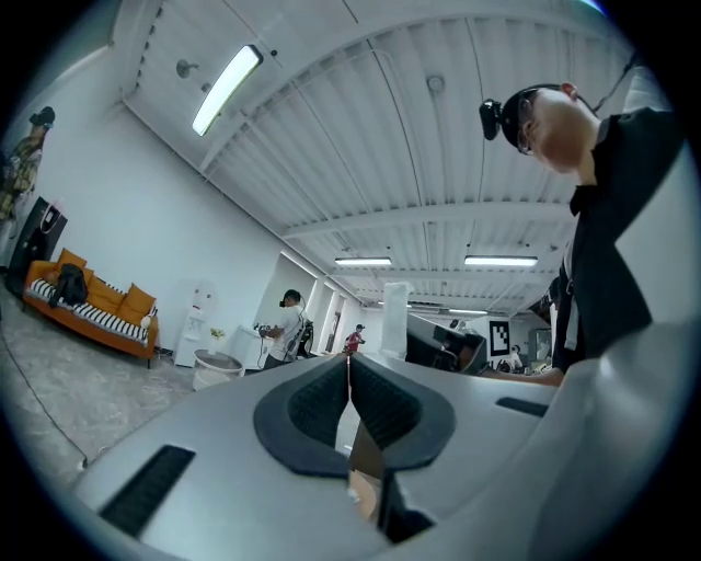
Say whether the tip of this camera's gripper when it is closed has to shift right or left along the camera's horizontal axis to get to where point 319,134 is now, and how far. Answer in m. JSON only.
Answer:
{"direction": "left", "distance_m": 0.348}

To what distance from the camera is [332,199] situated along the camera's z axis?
2.389 metres

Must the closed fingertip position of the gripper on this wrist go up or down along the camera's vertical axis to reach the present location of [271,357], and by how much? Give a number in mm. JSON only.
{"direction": "down", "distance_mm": 903}

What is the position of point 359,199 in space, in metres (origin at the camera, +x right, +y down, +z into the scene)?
(0.136, -1.088, 2.267)

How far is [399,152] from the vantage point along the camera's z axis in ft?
4.842

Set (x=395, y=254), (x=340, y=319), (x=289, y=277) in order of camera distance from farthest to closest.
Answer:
(x=340, y=319) > (x=289, y=277) > (x=395, y=254)

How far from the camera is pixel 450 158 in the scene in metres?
1.342

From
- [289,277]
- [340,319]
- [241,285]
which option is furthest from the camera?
[340,319]

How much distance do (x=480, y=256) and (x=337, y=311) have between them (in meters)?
4.349

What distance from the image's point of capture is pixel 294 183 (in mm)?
2204

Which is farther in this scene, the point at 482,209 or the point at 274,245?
the point at 274,245

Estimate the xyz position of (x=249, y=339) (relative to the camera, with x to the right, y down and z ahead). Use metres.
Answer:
(-1.805, 1.160, 2.532)

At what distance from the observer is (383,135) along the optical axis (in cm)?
133.5

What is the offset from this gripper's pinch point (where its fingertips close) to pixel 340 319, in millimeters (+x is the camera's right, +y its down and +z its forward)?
(-356, 1465, 5245)

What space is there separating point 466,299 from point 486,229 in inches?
132.34

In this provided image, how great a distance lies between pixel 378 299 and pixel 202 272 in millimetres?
4642

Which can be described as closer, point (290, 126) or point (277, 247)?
point (290, 126)

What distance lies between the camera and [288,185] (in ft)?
7.414

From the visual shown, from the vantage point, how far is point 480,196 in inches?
63.34

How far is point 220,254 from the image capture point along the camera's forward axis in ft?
8.054

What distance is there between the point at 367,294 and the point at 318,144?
4.444m

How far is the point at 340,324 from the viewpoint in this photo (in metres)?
5.306

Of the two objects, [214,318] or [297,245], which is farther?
[297,245]

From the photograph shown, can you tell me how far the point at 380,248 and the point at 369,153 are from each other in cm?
196.7

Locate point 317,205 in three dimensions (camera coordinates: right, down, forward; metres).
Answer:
(-0.553, -1.142, 2.563)

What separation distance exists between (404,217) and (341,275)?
2.938 metres

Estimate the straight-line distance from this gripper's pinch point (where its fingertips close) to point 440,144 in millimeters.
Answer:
1974
